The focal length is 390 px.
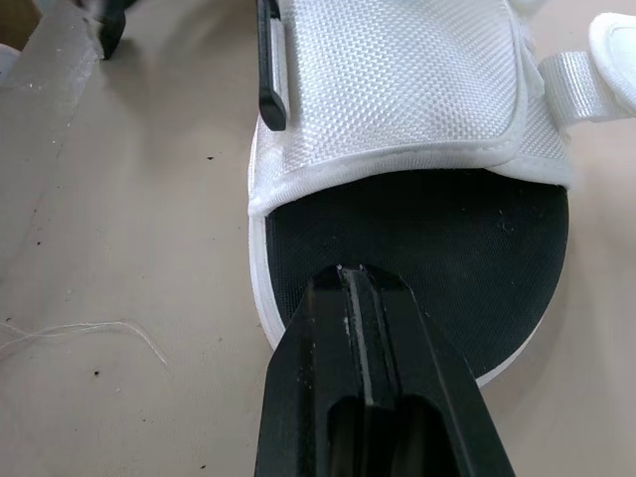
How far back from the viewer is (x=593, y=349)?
0.12 m

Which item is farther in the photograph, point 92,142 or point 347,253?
point 92,142

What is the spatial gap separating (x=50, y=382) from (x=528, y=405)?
13.3 cm

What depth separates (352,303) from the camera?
0.224 ft

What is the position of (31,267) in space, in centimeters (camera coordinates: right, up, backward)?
(-8.7, -1.0, -11.9)

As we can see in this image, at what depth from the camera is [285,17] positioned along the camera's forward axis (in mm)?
105

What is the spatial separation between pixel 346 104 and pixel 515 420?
97 mm

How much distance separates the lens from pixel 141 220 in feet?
0.42

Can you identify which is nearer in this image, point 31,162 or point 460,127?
point 460,127

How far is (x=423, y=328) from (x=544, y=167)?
7.9 centimetres

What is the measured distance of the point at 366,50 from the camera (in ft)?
0.33

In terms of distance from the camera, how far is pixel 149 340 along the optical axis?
0.11 metres

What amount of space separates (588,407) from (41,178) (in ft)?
0.63

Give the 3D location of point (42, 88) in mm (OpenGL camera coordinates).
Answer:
(-109, 59, -155)

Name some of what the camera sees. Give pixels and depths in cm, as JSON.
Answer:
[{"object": "black footbed", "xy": [446, 258], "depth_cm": 10.9}]

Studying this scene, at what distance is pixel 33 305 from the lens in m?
0.11

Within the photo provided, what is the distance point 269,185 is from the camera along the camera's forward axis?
0.322 feet

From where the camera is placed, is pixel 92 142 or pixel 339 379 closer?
pixel 339 379
